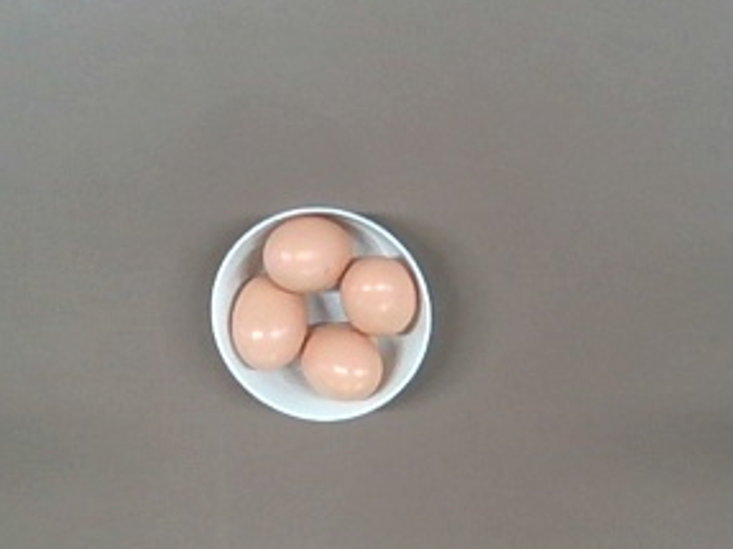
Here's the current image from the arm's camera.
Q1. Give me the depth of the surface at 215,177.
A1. 0.566 m

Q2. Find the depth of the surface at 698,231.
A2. 0.549 m

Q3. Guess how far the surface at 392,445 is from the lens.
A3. 0.593 m

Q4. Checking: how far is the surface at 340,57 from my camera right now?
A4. 0.545 m

